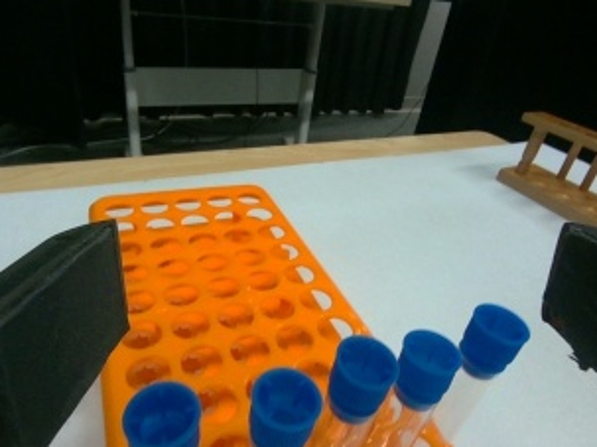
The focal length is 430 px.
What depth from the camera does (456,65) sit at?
1.489 m

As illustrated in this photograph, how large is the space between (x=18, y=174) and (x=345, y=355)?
17.50 inches

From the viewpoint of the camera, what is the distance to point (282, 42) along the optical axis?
6.788ft

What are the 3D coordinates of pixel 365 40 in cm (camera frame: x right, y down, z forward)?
(37.8, -103.7, 241.3)

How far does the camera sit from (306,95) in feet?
6.220

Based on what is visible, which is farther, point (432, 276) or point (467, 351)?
point (432, 276)

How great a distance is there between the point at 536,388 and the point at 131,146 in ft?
5.547

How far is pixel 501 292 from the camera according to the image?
340mm

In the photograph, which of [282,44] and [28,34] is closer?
[28,34]

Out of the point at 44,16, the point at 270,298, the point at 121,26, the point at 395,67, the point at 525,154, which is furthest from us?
the point at 395,67

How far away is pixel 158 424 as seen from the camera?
0.092m

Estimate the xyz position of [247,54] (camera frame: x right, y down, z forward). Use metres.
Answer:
(-0.242, -0.799, 2.007)

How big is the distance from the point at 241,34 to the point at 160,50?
0.376 meters

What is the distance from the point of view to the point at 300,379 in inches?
4.08

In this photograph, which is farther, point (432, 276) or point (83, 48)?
point (83, 48)

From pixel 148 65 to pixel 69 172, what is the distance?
60.96 inches

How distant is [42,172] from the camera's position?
1.439ft

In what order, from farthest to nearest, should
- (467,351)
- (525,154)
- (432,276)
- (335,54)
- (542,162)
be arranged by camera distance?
(335,54) > (542,162) > (525,154) > (432,276) > (467,351)

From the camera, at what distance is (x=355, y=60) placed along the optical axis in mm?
2458

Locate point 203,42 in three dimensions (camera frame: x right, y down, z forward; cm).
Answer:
(-41.7, -79.9, 187.1)

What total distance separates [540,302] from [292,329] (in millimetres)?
228

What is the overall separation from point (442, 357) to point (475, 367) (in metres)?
0.020

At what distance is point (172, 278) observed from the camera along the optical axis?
0.231m
